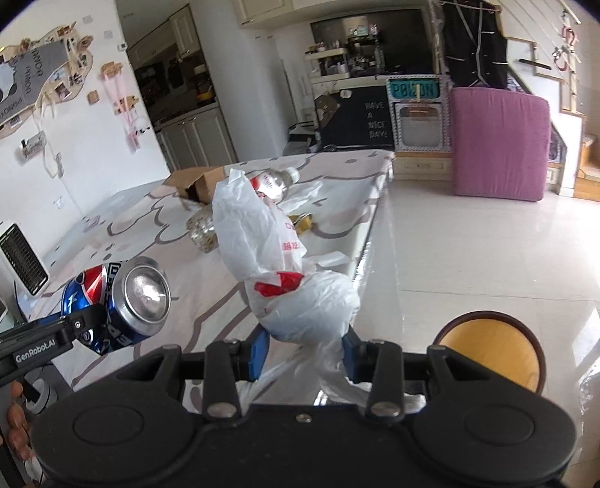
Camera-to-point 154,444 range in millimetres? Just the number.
42
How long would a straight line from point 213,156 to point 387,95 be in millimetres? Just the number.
1747
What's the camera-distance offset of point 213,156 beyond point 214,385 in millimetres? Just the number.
2499
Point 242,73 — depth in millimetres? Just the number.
1878
